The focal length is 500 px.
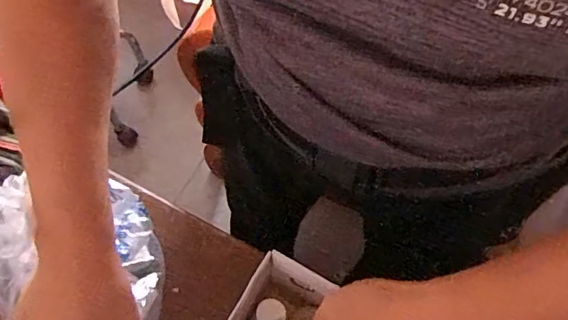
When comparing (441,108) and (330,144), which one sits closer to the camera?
(441,108)

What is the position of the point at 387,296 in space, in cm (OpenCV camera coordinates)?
(6.4, 8.7, 32.5)

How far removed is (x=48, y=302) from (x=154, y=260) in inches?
5.50

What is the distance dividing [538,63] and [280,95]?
0.160 meters

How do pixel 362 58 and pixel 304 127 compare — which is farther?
pixel 304 127

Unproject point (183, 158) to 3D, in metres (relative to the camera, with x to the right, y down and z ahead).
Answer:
(-0.277, -0.003, 1.345)

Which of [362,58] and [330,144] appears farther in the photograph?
[330,144]

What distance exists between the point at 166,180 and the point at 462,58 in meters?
1.152

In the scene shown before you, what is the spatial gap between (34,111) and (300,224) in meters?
0.570

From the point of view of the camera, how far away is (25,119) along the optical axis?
1.075 feet

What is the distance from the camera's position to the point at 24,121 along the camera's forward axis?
329 mm

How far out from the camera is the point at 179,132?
1.335 meters

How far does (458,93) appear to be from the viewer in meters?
0.262

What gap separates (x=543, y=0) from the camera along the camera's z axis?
19.2 centimetres

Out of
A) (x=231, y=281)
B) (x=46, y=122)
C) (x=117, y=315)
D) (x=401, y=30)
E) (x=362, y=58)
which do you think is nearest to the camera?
(x=401, y=30)

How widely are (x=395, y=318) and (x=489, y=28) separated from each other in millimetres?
184

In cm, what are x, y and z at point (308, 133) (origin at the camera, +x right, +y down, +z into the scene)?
(1.5, -1.8, 36.0)

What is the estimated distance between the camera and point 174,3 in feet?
4.228

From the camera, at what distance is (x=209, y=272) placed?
48.8cm

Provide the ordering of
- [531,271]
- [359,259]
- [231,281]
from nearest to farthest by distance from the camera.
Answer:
[531,271] < [231,281] < [359,259]

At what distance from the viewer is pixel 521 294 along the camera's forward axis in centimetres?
29.2

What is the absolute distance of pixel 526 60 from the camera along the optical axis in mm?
220

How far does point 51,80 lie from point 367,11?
0.694 ft
